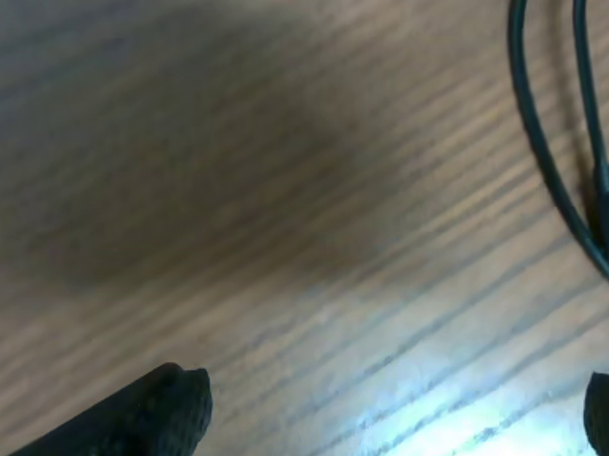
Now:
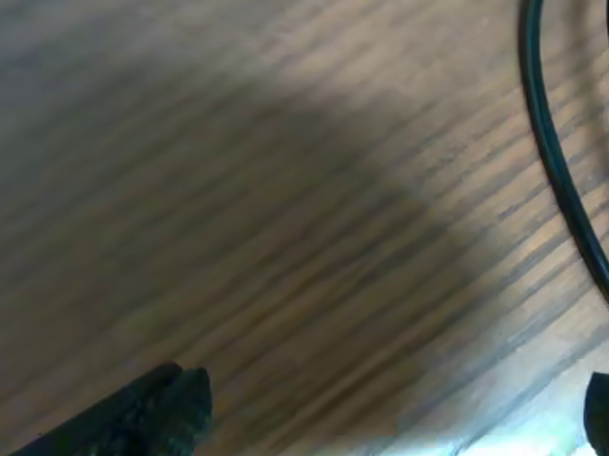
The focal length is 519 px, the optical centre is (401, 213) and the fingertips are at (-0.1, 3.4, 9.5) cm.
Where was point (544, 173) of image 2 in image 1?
[522, 123]
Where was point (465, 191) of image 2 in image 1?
[463, 134]
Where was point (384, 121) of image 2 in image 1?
[406, 79]
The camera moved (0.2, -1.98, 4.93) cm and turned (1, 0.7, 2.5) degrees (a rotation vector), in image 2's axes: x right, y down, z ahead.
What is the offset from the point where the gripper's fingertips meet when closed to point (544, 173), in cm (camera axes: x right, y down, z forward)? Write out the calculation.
Same point in image 1: (522, 123)
Lens distortion: small
Without the rotation = (522, 123) rotated by (-1, -0.7, -2.5) degrees = (511, 128)
Parallax in y = 128 − 173 = -45 px
Pixels from centre = 128 − 213 = -85 px
Depth = (focal length × move down − pixels from centre × move ahead) / parallax = (519 × (-1.98) − (-85) × 4.93) / (-45) = (-1027.62 − (-419.05)) / (-45) = -608.57 / (-45) = 13.5 cm
Right of the camera = (x − centre x) × depth / focal length = (544 − 401) × 13.5 / 519 = 3.7 cm
Down from the camera = (y − centre y) × depth / focal length = (173 − 213) × 13.5 / 519 = -1.0 cm
Offset = (right, down, depth) − fingertips = (3.7, -1.0, 13.5) − (-0.1, 3.4, 9.5) = (3.8, -4.4, 4.0) cm
Between the fingers? no
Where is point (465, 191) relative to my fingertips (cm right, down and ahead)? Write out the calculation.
Same point in image 1: (463, 134)
Lens distortion: small
Without the rotation = (463, 134) rotated by (-1, -0.7, -2.5) degrees = (453, 141)
Parallax in y = 141 − 191 = -50 px
Pixels from centre = 141 − 213 = -72 px
Depth = (focal length × move down − pixels from centre × move ahead) / parallax = (519 × (-1.98) − (-72) × 4.93) / (-50) = (-1027.62 − (-354.96)) / (-50) = -672.66 / (-50) = 13.5 cm
Right of the camera = (x − centre x) × depth / focal length = (465 − 401) × 13.5 / 519 = 1.7 cm
Down from the camera = (y − centre y) × depth / focal length = (191 − 213) × 13.5 / 519 = -0.6 cm
Offset = (right, down, depth) − fingertips = (1.7, -0.6, 13.5) − (-0.1, 3.4, 9.5) = (1.8, -4.0, 4.0) cm
Between the fingers? no
